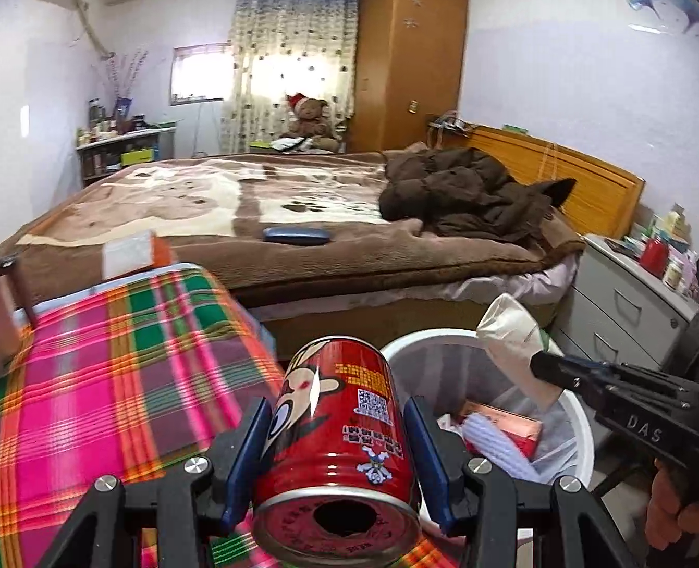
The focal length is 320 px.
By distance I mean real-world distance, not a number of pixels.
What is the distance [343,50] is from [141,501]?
279.7cm

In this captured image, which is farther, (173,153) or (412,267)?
(173,153)

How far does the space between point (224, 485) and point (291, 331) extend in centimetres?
54.6

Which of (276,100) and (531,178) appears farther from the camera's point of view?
(276,100)

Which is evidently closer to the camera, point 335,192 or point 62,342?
point 62,342

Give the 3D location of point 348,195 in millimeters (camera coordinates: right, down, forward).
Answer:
(0, -322, 1135)

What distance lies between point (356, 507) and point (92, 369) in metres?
0.299

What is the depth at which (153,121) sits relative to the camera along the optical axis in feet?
6.557

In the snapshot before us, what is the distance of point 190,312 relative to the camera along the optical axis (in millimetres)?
323

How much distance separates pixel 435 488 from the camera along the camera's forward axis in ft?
0.225

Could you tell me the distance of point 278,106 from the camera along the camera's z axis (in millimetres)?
2244

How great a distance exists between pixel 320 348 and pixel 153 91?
9.289 feet

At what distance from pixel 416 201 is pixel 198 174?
36.32 inches

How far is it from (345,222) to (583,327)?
0.732 metres

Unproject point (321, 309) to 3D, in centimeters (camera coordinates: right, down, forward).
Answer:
(-5.2, 4.7, 60.2)

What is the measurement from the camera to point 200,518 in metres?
0.053

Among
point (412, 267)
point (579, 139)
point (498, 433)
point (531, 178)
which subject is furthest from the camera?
point (531, 178)

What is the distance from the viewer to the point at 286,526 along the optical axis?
0.066m

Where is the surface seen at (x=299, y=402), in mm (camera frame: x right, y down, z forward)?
(-16, 37, 94)

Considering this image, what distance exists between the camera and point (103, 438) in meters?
0.173

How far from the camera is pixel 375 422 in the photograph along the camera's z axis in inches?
3.38

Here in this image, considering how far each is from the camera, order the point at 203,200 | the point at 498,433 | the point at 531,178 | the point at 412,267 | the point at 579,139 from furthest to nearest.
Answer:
the point at 531,178 > the point at 579,139 > the point at 203,200 > the point at 412,267 > the point at 498,433

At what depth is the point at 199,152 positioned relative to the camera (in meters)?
2.252
